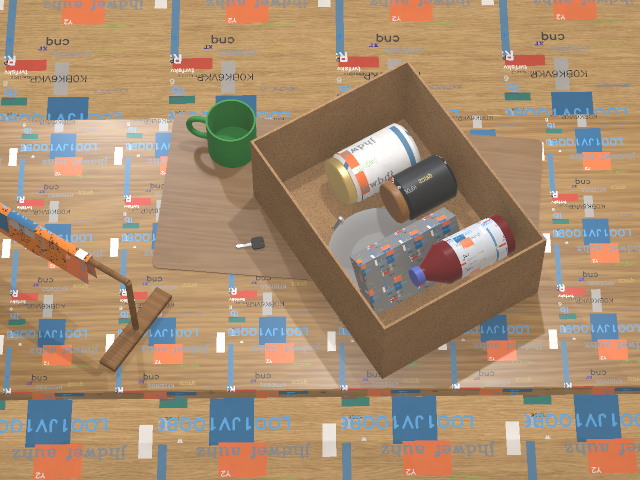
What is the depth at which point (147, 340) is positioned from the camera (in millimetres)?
3467

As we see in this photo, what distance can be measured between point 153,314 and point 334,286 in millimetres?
301

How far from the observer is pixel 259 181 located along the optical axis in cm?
352.1

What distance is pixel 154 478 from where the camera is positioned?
4.376 m

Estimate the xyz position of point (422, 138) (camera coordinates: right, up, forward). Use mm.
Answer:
(173, 171, 3637)

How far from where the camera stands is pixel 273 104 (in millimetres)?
4828

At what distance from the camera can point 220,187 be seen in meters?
3.608

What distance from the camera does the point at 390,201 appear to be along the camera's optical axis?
11.519 feet

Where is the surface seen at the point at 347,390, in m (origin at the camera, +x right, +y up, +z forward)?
(0.044, -0.239, 3.424)

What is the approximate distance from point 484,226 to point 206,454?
1.193 meters

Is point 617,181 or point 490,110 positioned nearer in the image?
point 617,181

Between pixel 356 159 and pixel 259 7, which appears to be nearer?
pixel 356 159

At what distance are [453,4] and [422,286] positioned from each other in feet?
5.362

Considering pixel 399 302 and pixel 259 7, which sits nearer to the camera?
pixel 399 302

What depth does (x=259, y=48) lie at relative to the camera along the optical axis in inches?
193.09

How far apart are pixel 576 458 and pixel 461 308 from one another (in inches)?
43.53

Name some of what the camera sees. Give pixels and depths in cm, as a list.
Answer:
- jar [418, 189]: 349.0 cm
- box [397, 258]: 341.1 cm

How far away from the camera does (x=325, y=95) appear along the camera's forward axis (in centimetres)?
483.9
